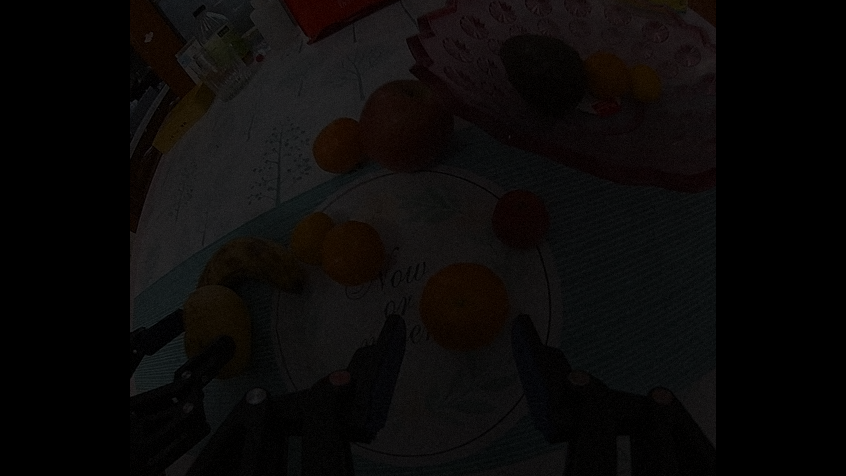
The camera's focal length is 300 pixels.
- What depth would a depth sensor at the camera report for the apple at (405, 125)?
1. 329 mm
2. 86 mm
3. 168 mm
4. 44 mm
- 3. 168 mm
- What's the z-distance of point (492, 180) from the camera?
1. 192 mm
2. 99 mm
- 1. 192 mm
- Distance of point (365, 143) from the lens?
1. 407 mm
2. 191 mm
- 2. 191 mm
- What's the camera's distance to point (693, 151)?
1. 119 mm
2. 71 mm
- 1. 119 mm
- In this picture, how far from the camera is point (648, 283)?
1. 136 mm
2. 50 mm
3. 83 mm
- 1. 136 mm
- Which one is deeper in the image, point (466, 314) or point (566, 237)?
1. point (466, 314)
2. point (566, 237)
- 2. point (566, 237)
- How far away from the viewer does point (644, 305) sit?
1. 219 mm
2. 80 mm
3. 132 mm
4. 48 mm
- 3. 132 mm
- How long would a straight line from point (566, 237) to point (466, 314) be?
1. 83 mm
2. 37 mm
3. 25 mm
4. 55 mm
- 1. 83 mm
